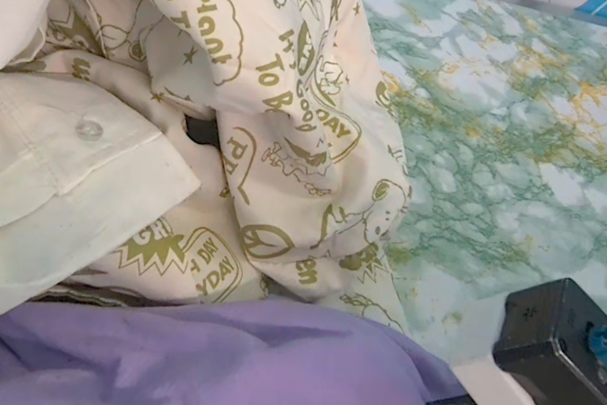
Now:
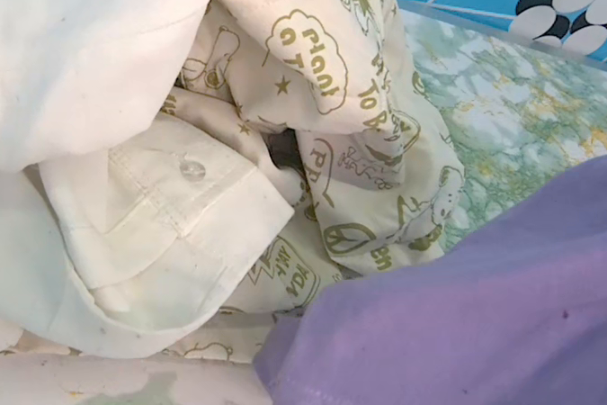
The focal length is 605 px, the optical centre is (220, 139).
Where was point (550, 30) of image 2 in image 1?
out of view
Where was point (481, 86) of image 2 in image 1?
[467, 47]
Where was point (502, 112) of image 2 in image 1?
[488, 72]
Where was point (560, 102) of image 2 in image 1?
[548, 58]
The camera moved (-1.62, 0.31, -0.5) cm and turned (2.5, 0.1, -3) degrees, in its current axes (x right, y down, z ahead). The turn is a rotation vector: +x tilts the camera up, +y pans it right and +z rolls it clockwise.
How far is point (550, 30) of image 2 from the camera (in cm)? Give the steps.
Match in image 1: out of view, so can't triangulate
Estimated depth ≈ 74.5 cm
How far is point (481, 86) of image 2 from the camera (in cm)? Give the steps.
Match in image 1: (467, 47)
Lens distortion: small, but non-square pixels can throw off triangulation
Estimated depth ≈ 62.7 cm
